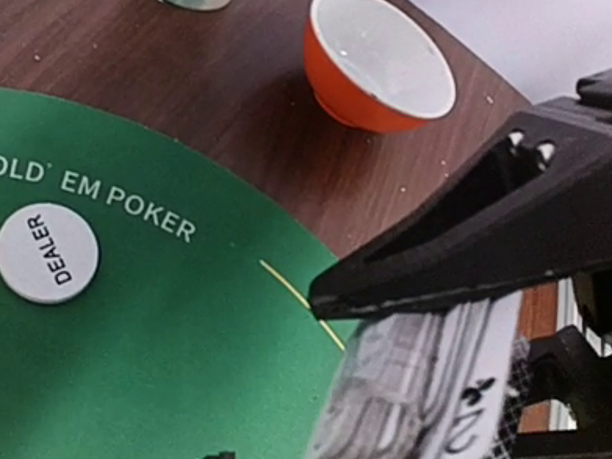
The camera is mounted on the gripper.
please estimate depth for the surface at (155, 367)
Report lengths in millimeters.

roughly 219 mm

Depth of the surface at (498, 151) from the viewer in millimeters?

roughly 127 mm

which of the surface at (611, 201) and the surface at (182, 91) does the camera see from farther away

the surface at (182, 91)

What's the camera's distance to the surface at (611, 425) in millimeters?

roughly 110 mm

